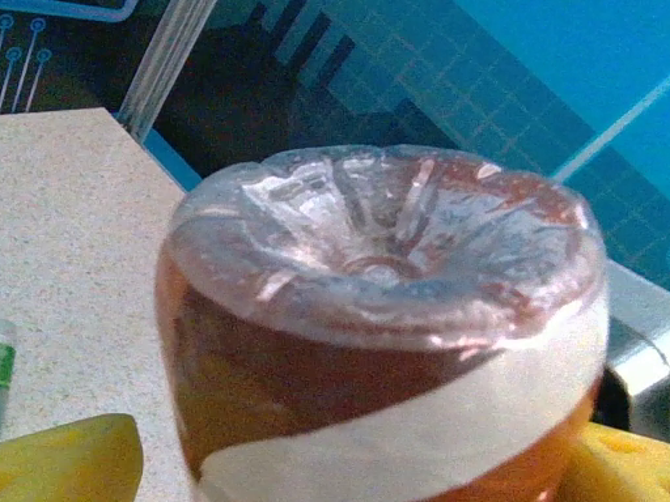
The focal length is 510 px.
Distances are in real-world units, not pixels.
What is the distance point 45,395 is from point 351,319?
0.457m

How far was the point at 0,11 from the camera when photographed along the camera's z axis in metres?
0.516

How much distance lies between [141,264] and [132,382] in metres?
0.154

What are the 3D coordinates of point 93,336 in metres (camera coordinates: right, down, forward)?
(-0.235, 0.083, 0.491)

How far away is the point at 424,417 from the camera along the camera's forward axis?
6.4cm

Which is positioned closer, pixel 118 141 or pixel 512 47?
pixel 512 47

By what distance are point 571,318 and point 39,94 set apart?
0.724 meters

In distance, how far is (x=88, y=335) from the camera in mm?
488

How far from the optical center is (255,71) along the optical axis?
2.256 feet

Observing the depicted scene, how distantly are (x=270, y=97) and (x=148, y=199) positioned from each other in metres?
0.212

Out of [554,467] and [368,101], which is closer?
[554,467]

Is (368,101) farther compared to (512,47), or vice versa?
(368,101)

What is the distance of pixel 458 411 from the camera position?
64 millimetres

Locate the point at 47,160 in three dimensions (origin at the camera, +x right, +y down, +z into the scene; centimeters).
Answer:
(-34.6, -11.0, 60.7)

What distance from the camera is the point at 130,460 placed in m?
0.089

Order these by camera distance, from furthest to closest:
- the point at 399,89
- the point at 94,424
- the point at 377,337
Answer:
the point at 399,89, the point at 94,424, the point at 377,337

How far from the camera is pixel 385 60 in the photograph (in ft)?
1.988

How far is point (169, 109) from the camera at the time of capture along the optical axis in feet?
2.538

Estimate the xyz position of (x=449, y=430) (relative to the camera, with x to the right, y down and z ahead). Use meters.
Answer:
(0.015, 0.023, 0.065)

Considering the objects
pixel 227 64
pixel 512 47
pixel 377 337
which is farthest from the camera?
pixel 227 64

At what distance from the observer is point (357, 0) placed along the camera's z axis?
0.601 meters

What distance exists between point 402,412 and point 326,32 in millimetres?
636

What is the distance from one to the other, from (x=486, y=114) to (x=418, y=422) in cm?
56.2
